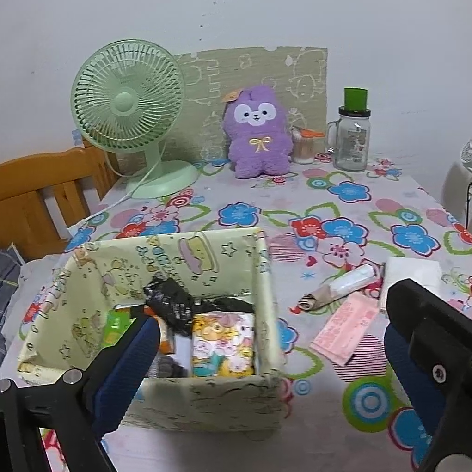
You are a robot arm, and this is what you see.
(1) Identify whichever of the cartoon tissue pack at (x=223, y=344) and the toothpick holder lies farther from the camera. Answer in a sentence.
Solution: Between the cartoon tissue pack at (x=223, y=344) and the toothpick holder, the object deeper in the scene is the toothpick holder.
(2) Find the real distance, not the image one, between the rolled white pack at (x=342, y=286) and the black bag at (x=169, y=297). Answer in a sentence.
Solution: The distance separating the rolled white pack at (x=342, y=286) and the black bag is roughly 184mm.
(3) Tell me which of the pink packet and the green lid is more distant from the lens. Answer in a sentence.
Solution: Of the pink packet and the green lid, the one with the larger depth is the green lid.
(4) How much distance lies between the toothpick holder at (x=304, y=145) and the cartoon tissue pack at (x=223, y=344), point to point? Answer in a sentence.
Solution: The toothpick holder and the cartoon tissue pack at (x=223, y=344) sit about 542mm from each other.
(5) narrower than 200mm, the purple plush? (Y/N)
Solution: Y
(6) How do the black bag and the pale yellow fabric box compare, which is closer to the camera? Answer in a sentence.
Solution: Of the pale yellow fabric box and the black bag, the one nearer the lens is the pale yellow fabric box.
